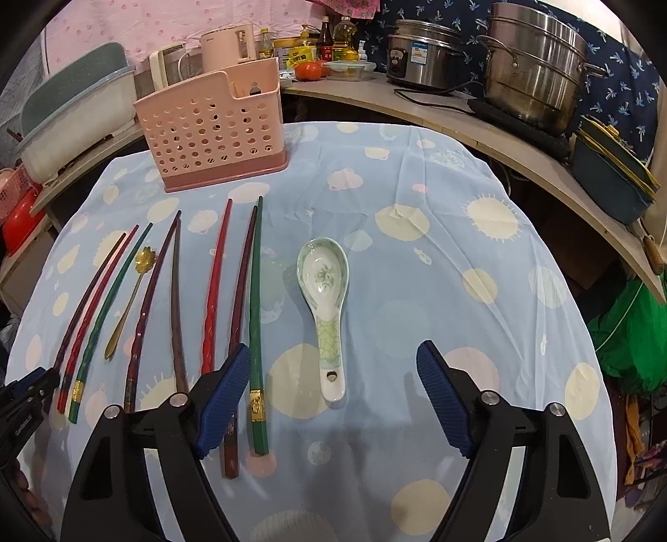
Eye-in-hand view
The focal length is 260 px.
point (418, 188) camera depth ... 26.8cm
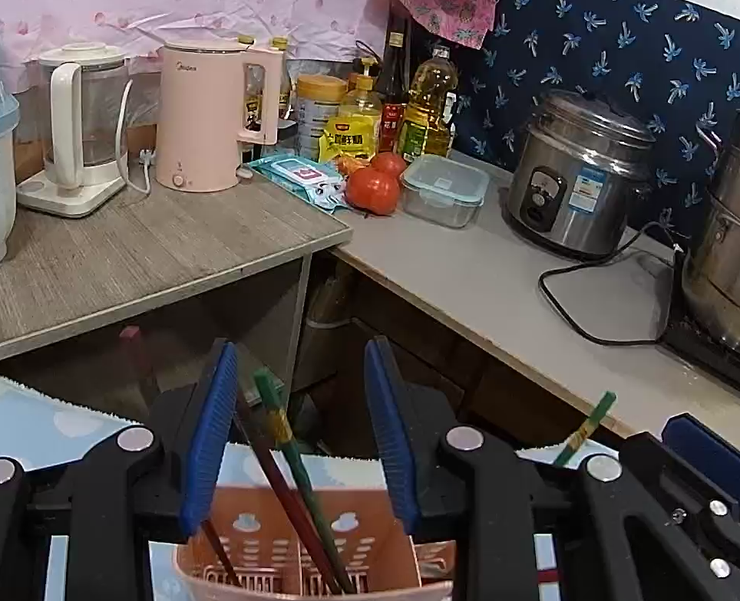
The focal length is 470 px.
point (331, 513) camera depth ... 26.0cm
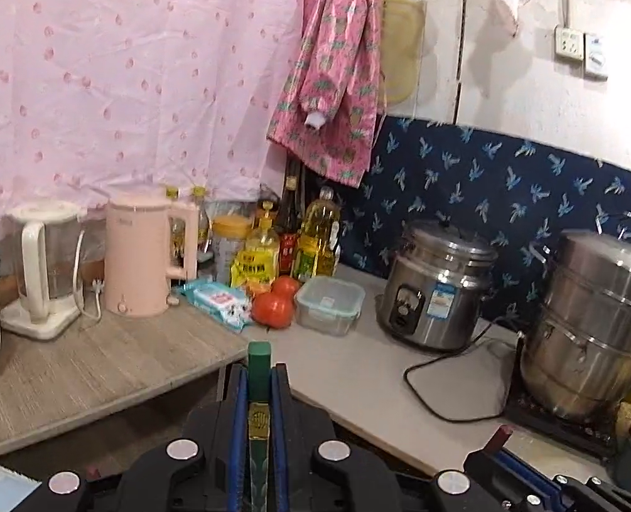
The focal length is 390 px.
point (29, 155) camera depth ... 57.4cm
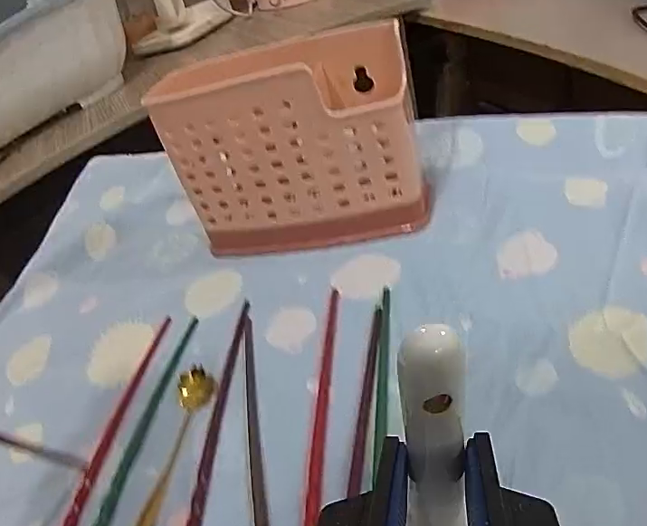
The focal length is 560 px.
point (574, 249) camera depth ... 34.8cm
